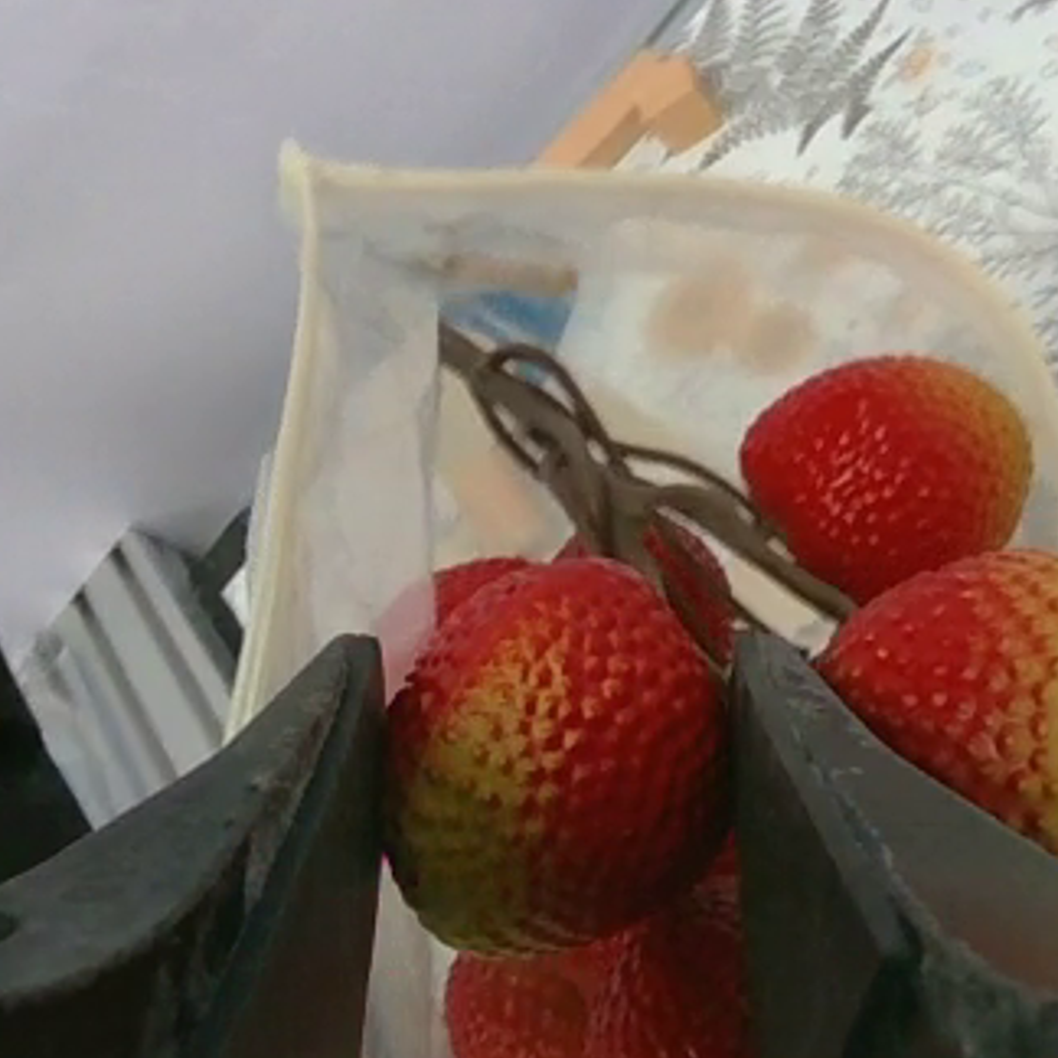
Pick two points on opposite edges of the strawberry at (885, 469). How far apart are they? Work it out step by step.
Actual size ≈ 3.7 cm
Opposite edges: (769, 517), (1016, 415)
Apparent size = sqrt((1016 - 769)^2 + (517 - 415)^2) = 267 px
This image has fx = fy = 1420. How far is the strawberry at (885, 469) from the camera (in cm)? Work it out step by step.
Depth = focal length * actual size / apparent size = 1420 * 3.7 / 267 = 19.7 cm
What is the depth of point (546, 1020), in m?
0.155
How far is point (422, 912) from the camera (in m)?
0.131
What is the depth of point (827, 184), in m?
0.528
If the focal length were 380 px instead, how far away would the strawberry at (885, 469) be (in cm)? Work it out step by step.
Depth = focal length * actual size / apparent size = 380 * 3.7 / 267 = 5.3 cm
